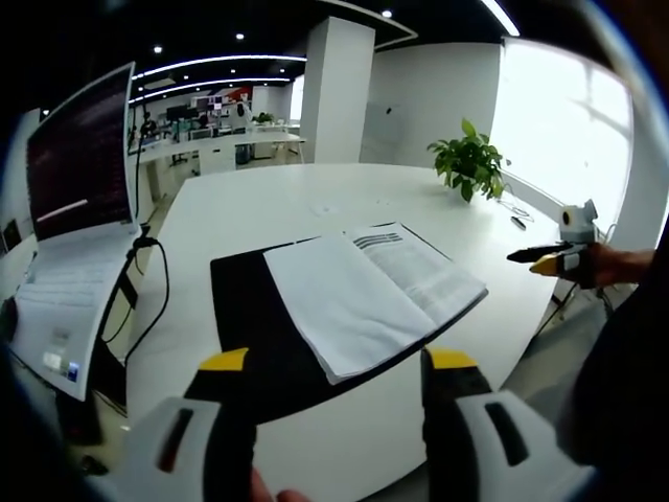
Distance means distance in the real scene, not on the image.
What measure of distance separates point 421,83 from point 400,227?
3.056 metres

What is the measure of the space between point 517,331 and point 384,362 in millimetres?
293

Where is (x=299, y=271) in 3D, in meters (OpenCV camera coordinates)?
(-0.068, 0.037, 0.394)

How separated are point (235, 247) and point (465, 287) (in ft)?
1.585

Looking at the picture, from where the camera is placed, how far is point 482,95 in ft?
5.498

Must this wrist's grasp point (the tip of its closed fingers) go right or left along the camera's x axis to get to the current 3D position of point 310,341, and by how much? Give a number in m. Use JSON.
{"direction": "left", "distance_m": 0.039}

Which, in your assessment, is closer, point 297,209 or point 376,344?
point 376,344

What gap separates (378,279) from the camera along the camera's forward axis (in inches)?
15.21

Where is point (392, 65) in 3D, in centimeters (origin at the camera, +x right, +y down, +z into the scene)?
(89.6, -301.7, 255.1)

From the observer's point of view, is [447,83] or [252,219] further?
[447,83]

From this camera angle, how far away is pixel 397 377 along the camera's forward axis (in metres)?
0.243

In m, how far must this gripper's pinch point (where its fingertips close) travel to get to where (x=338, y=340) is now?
0.178

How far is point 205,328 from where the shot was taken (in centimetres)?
26.6

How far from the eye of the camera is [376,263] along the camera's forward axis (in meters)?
0.428

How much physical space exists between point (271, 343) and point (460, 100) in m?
3.062

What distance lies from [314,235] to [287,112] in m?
7.162

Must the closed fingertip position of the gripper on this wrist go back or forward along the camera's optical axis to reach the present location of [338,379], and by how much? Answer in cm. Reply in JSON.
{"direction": "forward", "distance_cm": 12.1}

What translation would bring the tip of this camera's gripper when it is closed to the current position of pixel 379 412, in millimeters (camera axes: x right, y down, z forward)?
(46, 129, 87)

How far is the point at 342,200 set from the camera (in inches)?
27.95

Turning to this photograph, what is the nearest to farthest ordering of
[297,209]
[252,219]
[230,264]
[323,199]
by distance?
1. [230,264]
2. [252,219]
3. [297,209]
4. [323,199]

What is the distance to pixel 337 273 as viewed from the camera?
39.6cm

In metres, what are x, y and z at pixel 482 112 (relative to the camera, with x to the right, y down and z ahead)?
(1.696, -1.620, 1.775)

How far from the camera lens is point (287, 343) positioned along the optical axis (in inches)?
10.72

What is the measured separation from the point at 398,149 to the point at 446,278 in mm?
3158

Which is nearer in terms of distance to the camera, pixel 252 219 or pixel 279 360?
pixel 279 360

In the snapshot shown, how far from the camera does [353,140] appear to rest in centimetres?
289.9

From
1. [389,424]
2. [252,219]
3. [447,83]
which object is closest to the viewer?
[389,424]
